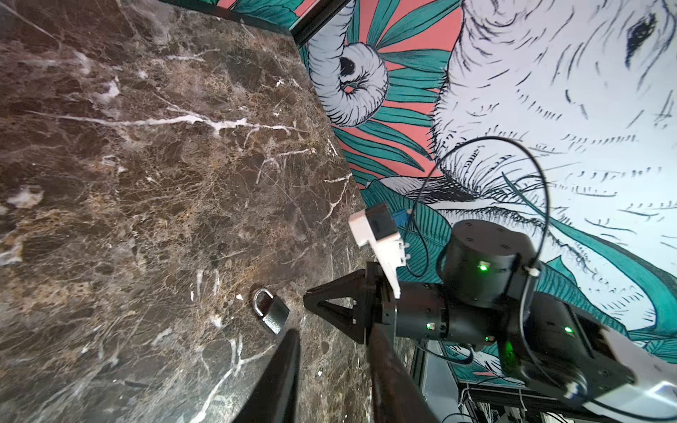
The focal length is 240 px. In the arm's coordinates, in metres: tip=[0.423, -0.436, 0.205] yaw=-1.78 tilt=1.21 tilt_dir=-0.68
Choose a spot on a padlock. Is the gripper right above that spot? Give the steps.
Padlock: at (273, 316)
Spot straight below the gripper: (155, 346)
Error right in the image ≈ 0.109 m
Error up in the image ≈ 0.028 m
Image right, in the arm's axes = (cos(yaw), sin(yaw)) = (cos(-1.78), sin(-1.78)) = (-0.208, -0.978)
Image up, in the arm's axes = (-sin(yaw), cos(yaw)) = (0.978, -0.208)
Move = error right × image right + error up × image up = 0.109 × (-0.208, -0.978) + 0.028 × (0.978, -0.208) = (0.005, -0.112) m
New position = tip + move = (0.423, -0.436) + (0.005, -0.112) = (0.428, -0.548) m
Distance to move = √(0.005² + (-0.112)²) = 0.112 m
Lined up (within 0.02 m)? 0.112 ≥ 0.02, so no
